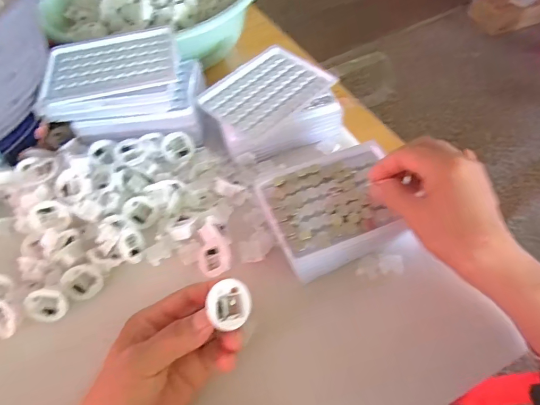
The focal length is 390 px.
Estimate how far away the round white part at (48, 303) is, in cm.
33.8
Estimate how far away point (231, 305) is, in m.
0.266
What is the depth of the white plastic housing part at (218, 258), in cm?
35.8
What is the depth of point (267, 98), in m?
0.420
